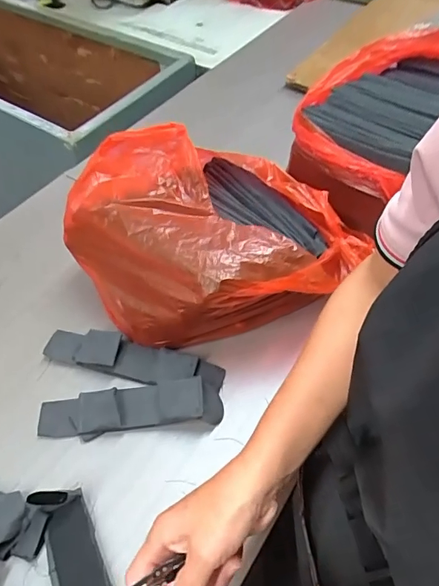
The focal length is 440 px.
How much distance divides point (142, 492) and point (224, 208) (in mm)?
340

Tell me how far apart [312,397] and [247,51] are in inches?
37.31

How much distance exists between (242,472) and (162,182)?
0.325 metres

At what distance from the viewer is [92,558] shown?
0.422 meters

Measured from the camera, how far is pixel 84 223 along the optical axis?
525 mm

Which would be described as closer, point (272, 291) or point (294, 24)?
point (272, 291)

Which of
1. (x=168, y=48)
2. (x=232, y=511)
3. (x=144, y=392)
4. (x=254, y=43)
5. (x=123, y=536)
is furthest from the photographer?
(x=168, y=48)

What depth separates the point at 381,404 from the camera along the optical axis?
227 mm

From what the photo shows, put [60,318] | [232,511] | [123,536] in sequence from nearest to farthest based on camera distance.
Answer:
[232,511], [123,536], [60,318]

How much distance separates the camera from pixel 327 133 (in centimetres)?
53.1

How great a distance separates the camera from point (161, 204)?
49.2cm

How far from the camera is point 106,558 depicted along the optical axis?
0.435 metres

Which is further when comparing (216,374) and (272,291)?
(216,374)

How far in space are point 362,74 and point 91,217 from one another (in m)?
0.442

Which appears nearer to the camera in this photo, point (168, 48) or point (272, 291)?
point (272, 291)

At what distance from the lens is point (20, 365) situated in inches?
22.80

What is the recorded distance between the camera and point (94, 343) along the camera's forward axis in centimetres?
55.3

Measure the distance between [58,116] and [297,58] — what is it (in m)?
1.005

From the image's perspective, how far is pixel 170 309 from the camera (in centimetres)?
48.7

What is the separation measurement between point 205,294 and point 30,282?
0.328 metres

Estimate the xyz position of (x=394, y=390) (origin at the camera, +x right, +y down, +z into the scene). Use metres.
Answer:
(0.085, 0.047, 0.213)

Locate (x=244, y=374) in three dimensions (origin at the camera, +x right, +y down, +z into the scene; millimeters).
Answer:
(31, 103, 551)

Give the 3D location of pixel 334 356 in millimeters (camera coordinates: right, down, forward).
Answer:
(90, 50, 342)
